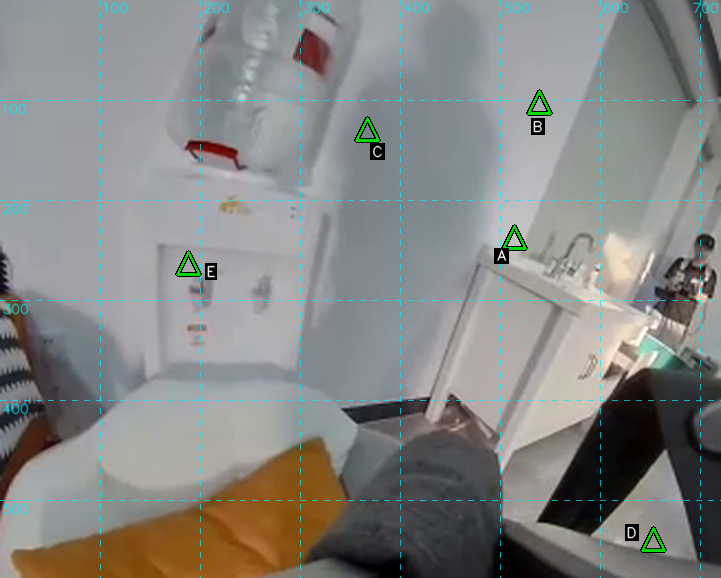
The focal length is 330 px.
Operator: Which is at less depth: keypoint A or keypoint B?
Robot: Keypoint B
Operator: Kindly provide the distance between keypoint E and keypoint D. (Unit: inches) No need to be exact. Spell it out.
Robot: Seventy-one inches
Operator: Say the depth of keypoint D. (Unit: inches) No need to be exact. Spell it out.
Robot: Thirty inches
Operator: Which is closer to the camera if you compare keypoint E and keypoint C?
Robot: Keypoint E
